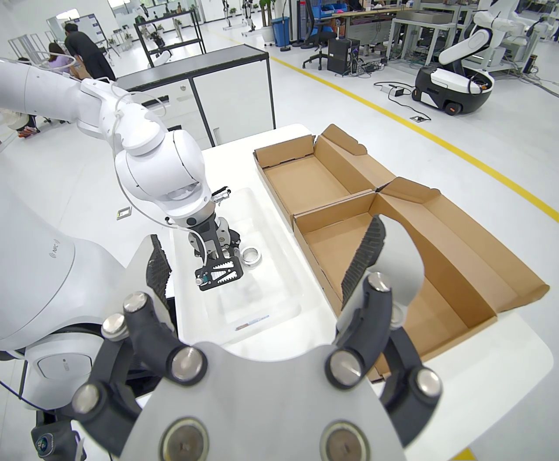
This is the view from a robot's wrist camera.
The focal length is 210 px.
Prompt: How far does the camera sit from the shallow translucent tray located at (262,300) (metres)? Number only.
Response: 0.425

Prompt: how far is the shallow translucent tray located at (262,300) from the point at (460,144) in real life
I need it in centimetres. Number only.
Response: 230.6

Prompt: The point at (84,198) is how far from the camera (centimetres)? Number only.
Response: 190.4

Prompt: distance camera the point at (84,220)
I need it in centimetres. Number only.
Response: 169.9

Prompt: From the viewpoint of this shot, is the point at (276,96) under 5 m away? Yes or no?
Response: yes

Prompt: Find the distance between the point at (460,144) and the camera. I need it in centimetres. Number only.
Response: 173.7

